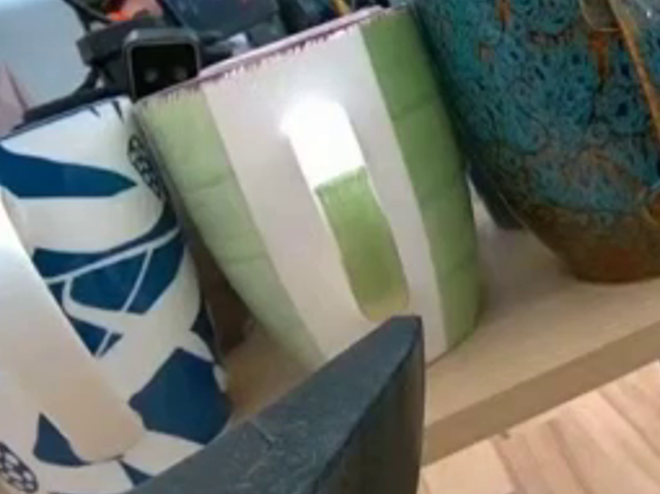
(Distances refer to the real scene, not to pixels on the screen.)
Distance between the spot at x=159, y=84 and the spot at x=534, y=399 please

~44.5 centimetres

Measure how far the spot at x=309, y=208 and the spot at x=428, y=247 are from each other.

~3.8 centimetres

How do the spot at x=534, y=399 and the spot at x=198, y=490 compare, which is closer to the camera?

the spot at x=198, y=490

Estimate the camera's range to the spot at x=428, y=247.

~25.3 centimetres

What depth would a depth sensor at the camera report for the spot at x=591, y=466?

~42.9 centimetres

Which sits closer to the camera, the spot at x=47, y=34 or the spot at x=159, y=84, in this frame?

the spot at x=159, y=84

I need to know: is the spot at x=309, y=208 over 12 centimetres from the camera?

yes

